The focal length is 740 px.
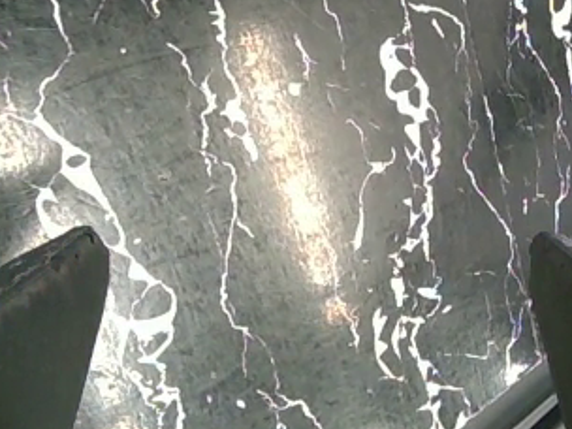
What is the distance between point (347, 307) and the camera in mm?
337

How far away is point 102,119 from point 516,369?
26.7 cm

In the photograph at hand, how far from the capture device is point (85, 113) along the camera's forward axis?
0.869 feet

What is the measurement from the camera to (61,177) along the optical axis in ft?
0.861

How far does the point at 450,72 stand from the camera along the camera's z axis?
1.183ft

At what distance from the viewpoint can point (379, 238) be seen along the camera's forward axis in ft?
1.130

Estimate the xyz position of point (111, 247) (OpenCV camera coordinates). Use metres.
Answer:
(-0.063, 0.012, 0.275)

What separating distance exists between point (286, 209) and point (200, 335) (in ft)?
0.206

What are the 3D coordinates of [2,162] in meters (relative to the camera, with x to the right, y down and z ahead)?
(-0.095, -0.018, 0.251)

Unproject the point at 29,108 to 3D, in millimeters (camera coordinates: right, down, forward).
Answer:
(-88, -37, 254)

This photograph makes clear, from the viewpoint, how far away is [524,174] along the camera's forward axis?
1.302 feet

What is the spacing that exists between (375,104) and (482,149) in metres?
0.076

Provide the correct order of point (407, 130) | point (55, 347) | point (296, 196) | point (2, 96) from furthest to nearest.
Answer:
point (407, 130)
point (296, 196)
point (2, 96)
point (55, 347)

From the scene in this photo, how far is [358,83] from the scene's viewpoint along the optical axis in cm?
33.0

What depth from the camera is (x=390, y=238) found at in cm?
34.8

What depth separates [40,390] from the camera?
11.6 cm

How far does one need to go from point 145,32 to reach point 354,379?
0.181 metres

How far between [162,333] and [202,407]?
36 mm

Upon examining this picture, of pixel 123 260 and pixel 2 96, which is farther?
pixel 123 260

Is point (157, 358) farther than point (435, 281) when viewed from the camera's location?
No

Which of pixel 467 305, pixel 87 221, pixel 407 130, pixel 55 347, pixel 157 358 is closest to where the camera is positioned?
pixel 55 347

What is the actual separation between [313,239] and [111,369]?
99 mm

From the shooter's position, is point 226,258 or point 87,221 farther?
point 226,258
